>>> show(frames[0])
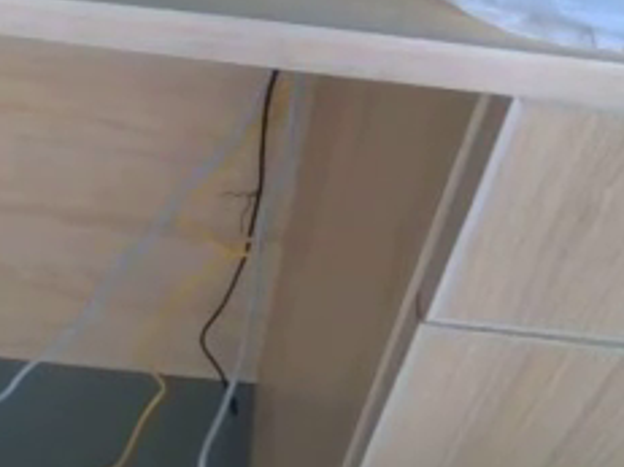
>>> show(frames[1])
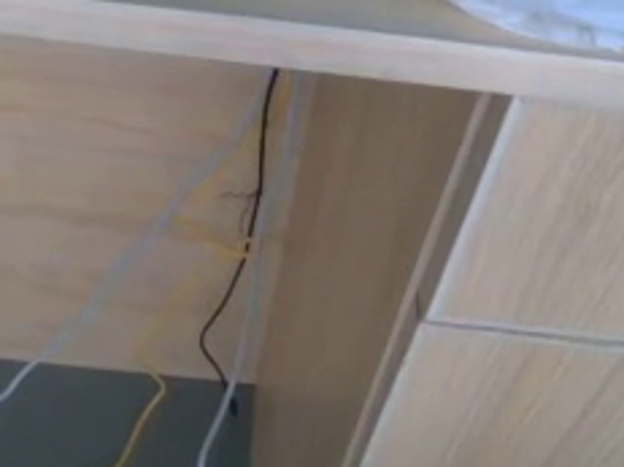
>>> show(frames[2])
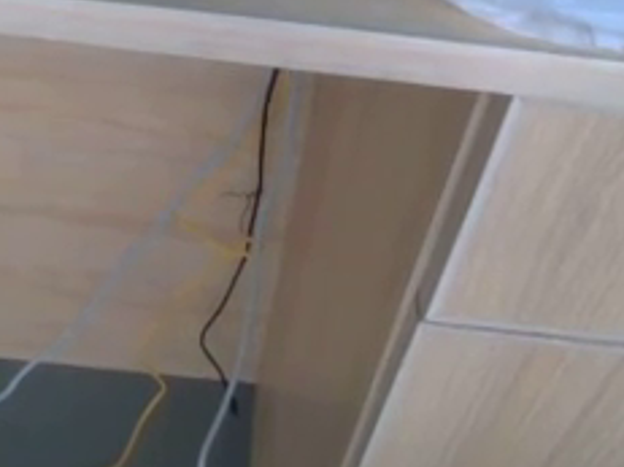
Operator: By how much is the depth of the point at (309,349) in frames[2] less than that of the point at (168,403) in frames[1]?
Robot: 18.2 inches
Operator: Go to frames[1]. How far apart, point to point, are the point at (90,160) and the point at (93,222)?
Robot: 3.9 inches
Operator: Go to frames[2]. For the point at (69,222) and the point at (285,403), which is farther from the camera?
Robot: The point at (69,222)
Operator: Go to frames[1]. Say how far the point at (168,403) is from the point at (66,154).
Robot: 16.3 inches
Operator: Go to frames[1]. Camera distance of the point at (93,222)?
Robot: 41.8 inches
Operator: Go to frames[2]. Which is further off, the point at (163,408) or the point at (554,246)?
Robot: The point at (163,408)
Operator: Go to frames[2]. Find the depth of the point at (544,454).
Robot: 20.6 inches
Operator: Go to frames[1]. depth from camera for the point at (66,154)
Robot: 39.0 inches
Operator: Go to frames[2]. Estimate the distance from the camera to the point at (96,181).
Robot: 40.1 inches
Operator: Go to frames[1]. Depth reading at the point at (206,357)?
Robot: 48.6 inches
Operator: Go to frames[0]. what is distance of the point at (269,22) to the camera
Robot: 12.4 inches
